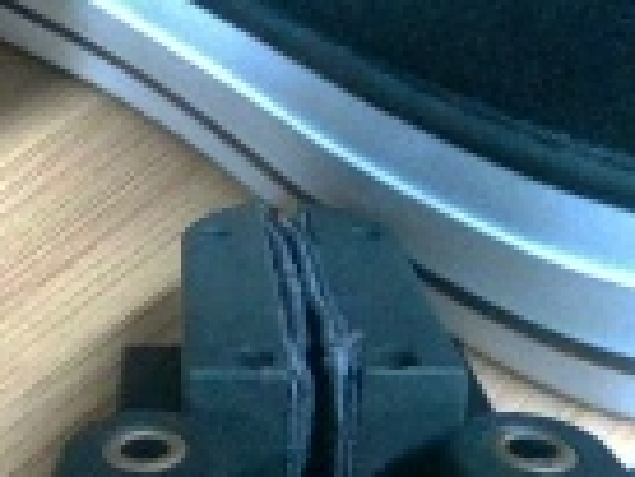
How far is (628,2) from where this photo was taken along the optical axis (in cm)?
10.8

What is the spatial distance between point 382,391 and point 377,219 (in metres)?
0.03

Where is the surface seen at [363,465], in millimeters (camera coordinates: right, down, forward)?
(3, 17, 78)

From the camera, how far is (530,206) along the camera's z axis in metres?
0.11

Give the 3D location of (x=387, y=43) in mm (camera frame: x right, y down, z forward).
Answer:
(7, -21, 113)

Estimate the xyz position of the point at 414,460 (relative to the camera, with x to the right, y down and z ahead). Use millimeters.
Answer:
(7, 17, 78)

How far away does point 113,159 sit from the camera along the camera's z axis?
13.5 cm

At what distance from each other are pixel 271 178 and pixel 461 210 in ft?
0.09

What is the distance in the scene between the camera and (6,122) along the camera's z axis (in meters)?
0.14

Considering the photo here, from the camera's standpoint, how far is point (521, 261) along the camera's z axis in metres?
0.11

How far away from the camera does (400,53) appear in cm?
11.2

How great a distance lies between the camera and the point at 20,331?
12.0cm

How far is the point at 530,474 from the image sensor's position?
0.07 metres

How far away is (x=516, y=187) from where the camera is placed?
0.355 feet
